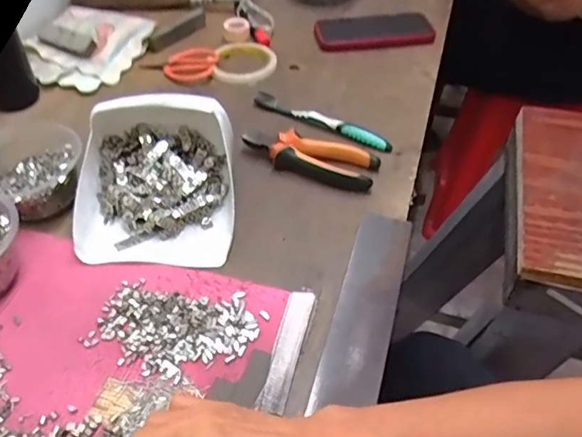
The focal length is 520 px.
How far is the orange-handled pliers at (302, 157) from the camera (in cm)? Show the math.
Edges: (242, 140), (370, 173)
Actual size parallel to the image plane ≈ 14.7 cm
Size in pixels = √((370 - 242)² + (173 - 140)²) = 132 px
Depth = focal length × actual size / size in pixels = 520 × 14.7 / 132 = 57.9 cm
